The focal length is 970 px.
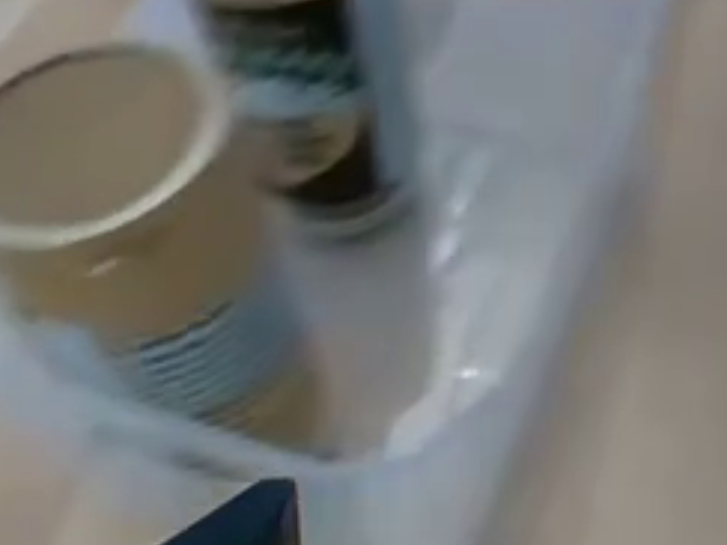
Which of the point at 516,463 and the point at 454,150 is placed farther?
the point at 454,150

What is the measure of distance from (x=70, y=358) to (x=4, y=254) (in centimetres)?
3.0

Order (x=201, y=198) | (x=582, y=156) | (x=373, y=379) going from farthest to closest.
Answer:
(x=582, y=156) → (x=373, y=379) → (x=201, y=198)

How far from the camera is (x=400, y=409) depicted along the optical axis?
10.89 inches

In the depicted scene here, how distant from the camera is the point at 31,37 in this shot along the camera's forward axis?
17.33 inches

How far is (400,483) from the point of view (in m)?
0.260

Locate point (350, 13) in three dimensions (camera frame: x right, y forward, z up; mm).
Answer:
(-3, 257, 66)

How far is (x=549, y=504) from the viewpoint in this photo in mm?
249

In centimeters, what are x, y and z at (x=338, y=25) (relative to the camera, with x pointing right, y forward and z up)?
(-0.6, 25.8, 6.3)

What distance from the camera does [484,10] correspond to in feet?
1.314

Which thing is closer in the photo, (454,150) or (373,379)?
(373,379)

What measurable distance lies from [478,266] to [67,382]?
14.3 cm

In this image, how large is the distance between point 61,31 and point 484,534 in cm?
30.7

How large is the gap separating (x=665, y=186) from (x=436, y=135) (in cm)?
8.4

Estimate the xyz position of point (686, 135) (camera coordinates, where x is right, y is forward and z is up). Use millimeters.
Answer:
(113, 336, 47)

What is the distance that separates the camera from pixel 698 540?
0.237 metres

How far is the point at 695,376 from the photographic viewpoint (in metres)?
0.269

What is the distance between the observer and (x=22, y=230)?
178 mm

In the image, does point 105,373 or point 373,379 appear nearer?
point 105,373

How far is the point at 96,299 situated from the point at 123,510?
104mm

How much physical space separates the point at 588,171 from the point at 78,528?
0.199 meters

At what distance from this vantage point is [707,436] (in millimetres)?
256

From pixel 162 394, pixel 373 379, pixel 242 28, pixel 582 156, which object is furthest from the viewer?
pixel 582 156
